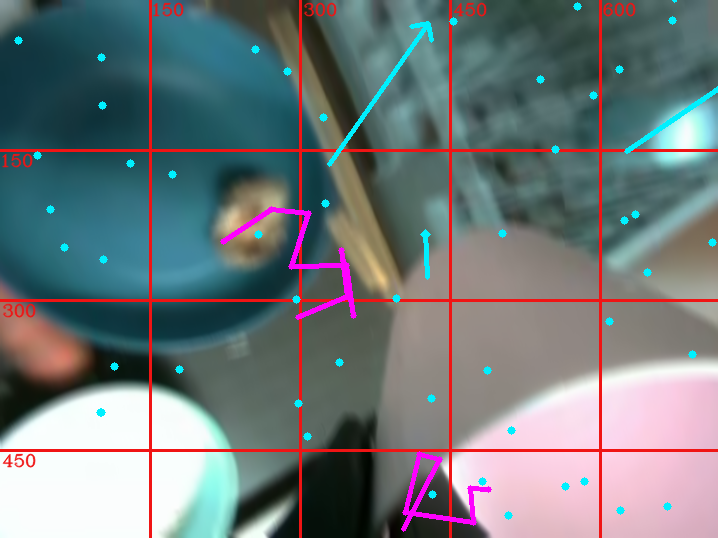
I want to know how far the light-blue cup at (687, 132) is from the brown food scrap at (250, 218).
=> Approximately 38.1 cm.
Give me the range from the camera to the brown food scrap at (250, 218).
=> Approximately 32.0 cm.
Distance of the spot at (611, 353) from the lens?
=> Approximately 5.7 cm.
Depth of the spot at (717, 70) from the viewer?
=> Approximately 55.5 cm.
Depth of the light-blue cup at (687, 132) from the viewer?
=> Approximately 41.3 cm.
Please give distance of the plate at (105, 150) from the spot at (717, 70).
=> Approximately 65.3 cm.
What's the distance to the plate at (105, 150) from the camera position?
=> Approximately 30.3 cm.
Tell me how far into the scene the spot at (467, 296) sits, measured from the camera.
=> Approximately 9.2 cm.
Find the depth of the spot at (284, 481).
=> Approximately 33.1 cm.
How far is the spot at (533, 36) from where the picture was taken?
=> Approximately 47.5 cm.
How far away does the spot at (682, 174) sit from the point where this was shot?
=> Approximately 55.9 cm.
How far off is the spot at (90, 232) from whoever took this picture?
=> Approximately 29.5 cm.
